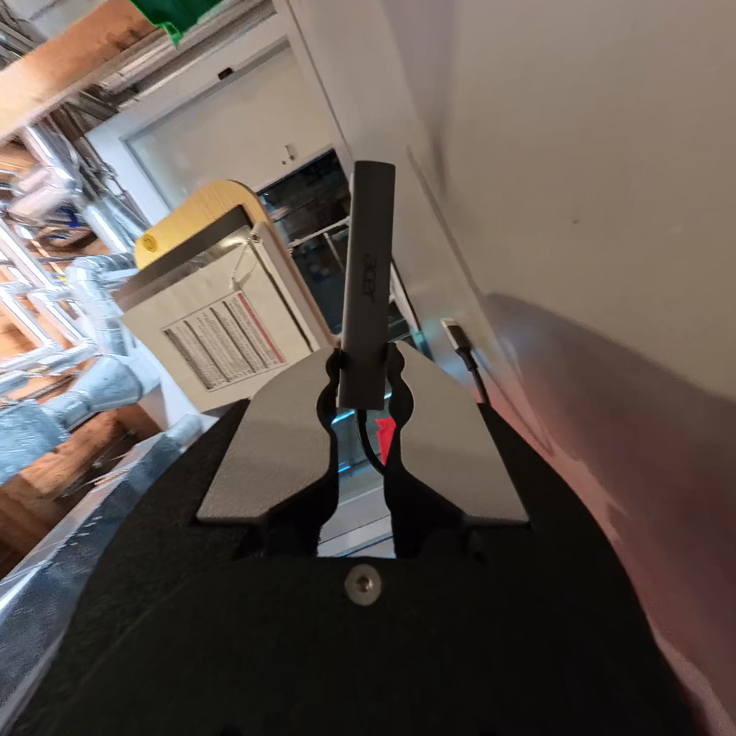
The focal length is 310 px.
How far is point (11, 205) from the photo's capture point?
8.052 ft

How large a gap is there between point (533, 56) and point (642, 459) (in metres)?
0.101

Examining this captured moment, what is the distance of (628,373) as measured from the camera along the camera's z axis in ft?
0.249

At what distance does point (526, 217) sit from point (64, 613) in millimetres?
2395

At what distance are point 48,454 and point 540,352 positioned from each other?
340.8 cm

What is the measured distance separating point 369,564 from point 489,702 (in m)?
0.022

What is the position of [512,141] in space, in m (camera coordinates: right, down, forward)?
(0.037, -0.058, 0.079)

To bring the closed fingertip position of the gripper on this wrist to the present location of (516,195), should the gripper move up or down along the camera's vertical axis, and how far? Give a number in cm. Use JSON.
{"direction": "up", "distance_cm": 4.0}

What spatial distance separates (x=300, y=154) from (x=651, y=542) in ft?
13.851

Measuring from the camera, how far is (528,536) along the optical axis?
6.1cm

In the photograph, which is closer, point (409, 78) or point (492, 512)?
point (492, 512)

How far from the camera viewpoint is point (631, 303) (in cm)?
6.6

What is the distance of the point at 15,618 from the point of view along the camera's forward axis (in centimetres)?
134.0

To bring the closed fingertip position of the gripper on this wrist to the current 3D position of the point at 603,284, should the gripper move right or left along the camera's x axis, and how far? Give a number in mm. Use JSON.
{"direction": "right", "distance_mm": 55}

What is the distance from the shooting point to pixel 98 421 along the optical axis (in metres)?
2.814

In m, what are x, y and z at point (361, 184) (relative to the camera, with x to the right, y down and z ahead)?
(-0.003, -0.078, 0.130)

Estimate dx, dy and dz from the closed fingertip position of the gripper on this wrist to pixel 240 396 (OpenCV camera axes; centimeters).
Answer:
(-21.8, 5.8, 38.9)

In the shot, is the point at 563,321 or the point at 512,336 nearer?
the point at 563,321

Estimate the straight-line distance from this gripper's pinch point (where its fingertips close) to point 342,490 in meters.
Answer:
3.937

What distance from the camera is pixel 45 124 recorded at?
2.385 m

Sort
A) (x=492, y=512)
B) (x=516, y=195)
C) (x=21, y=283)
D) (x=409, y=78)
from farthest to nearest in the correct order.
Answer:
(x=21, y=283)
(x=409, y=78)
(x=516, y=195)
(x=492, y=512)

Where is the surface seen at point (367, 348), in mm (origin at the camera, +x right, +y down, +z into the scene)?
(0, -8, 131)

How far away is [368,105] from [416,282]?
0.480 ft

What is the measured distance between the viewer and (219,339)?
18.92 inches

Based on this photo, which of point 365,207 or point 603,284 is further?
point 365,207

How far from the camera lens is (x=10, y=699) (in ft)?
4.024

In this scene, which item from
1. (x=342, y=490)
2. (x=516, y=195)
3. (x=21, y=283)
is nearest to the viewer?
(x=516, y=195)
